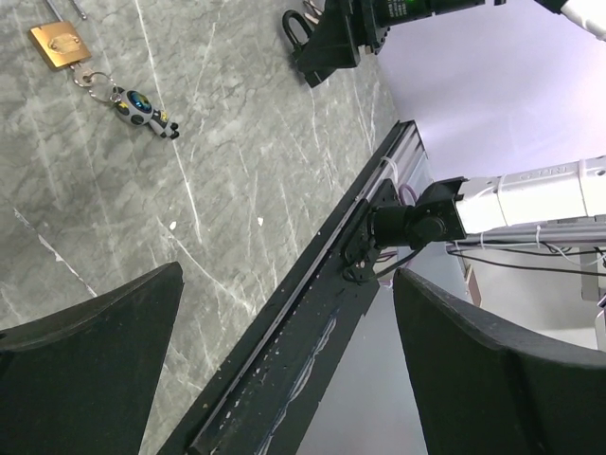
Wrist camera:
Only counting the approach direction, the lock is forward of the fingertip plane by 18 cm.
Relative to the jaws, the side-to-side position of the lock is 17 cm left.
